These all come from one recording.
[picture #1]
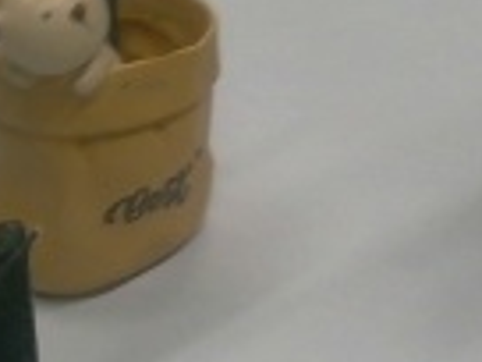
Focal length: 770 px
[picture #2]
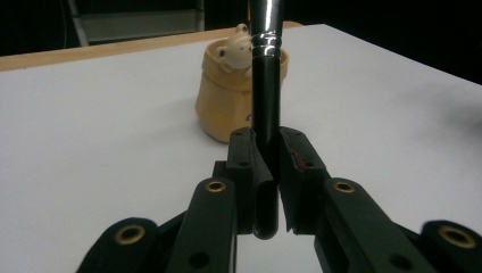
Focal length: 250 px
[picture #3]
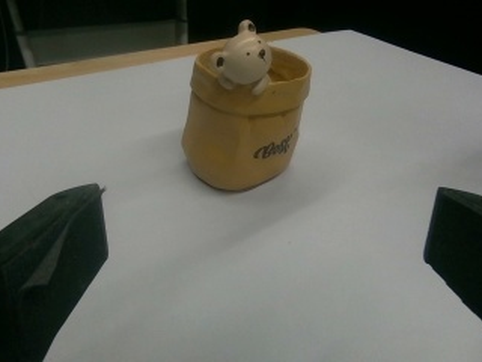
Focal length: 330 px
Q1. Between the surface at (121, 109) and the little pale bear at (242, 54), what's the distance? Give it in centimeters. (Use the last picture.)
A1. I'd say 17.9cm.

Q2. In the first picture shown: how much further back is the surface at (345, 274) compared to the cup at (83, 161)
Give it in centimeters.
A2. By about 5.0cm.

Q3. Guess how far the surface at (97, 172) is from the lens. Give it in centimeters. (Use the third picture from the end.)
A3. 21.7cm, roughly.

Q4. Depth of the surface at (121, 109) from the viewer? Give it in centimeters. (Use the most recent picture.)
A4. It's 30.4cm away.

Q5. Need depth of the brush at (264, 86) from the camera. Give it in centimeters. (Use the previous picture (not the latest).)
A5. Its depth is about 8.7cm.

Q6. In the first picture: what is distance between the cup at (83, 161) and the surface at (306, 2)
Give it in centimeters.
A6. Looks like 27.4cm.

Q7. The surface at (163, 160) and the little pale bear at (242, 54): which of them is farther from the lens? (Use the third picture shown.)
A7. The surface at (163, 160), by depth.

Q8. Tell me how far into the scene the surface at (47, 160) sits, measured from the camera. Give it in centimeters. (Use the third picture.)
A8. Maybe 23.5cm.

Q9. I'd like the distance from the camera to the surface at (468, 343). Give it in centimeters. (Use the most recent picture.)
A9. It's about 16.1cm away.

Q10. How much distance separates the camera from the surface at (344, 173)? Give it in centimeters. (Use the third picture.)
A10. 25.9cm.

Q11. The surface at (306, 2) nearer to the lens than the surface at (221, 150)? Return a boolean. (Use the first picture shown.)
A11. False

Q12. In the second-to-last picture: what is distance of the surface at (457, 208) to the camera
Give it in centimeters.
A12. 21.3cm, roughly.

